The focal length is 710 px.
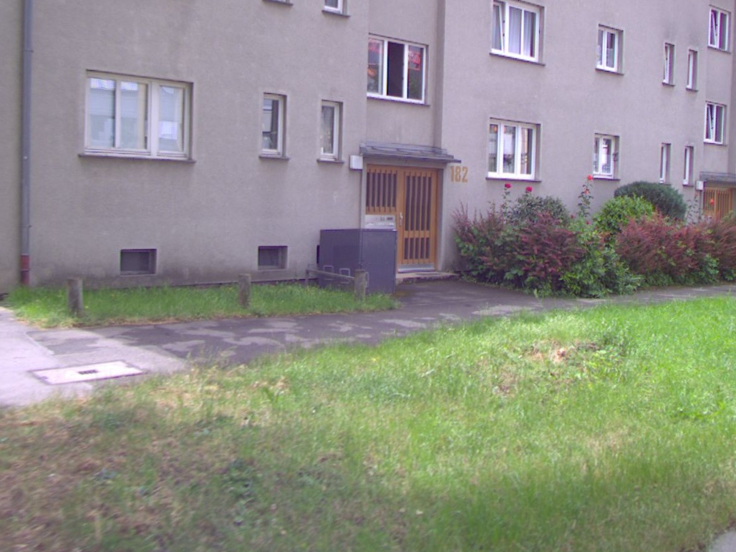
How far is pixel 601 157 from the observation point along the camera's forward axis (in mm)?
17889

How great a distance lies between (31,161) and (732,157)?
20.0 m

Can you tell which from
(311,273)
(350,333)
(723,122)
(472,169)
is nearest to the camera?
(350,333)

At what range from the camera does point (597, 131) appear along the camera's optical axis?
17.5m

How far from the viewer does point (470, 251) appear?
14.0m

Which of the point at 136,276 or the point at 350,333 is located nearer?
the point at 350,333

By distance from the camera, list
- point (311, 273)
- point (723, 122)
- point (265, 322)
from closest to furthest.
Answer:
point (265, 322)
point (311, 273)
point (723, 122)

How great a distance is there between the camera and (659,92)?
1885cm

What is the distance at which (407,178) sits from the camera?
14.0 metres

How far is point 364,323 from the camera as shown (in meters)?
8.59

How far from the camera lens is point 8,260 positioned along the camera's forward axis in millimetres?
9642

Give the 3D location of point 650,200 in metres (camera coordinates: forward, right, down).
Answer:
(16.33, 6.35, -1.66)

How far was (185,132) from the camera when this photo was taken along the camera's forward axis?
11.1 m

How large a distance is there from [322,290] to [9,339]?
5.14 meters

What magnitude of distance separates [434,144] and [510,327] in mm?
7808

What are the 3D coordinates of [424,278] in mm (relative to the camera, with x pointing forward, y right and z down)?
(13746, 1063, 31)

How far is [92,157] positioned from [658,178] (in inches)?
494

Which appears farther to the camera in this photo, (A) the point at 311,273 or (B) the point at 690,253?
(B) the point at 690,253

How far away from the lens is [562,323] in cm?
714

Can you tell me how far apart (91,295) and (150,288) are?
107 centimetres

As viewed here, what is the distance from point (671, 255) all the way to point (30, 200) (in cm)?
1205

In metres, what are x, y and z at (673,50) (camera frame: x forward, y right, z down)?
(19.35, 8.26, -5.90)
